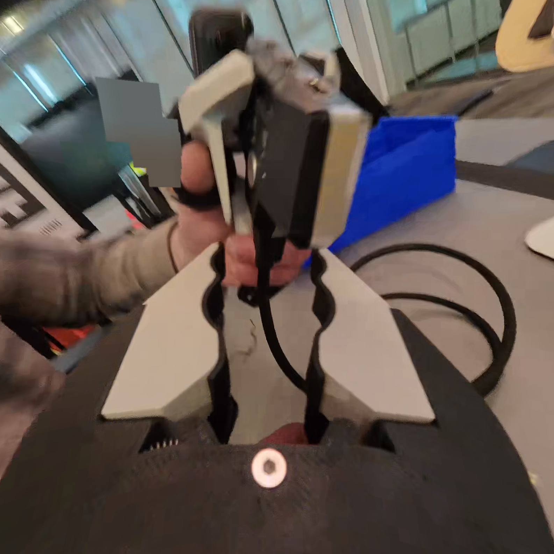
Not the pixel distance, the real one: how far is the spot at pixel 477,58 from the spot at pixel 130,271? No need to be exact. Say it as you would aloud. -> Four thousand nine hundred ninety millimetres
Which is nearer in depth, the spot at pixel 22,31 or the spot at pixel 39,298? -> The spot at pixel 39,298
How far from the camera would you say the spot at pixel 32,21 is? No need to be exact. Say it as you would aloud. -> Three thousand one hundred millimetres
Check whether the distance from the camera to the spot at pixel 477,58 is below 2400 millimetres. -> No
Camera-to-spot at pixel 521,430 range? No need to be exact. Say it as you would aloud. -> One hundred eighty-six millimetres
What's the camera depth reading for the spot at pixel 432,224? No need to be exact. Say it as you would aloud. -> Three hundred ninety-four millimetres
Let me know the depth of the spot at pixel 130,271. No need to be exact. Say it as you would aloud. -> Three hundred thirteen millimetres
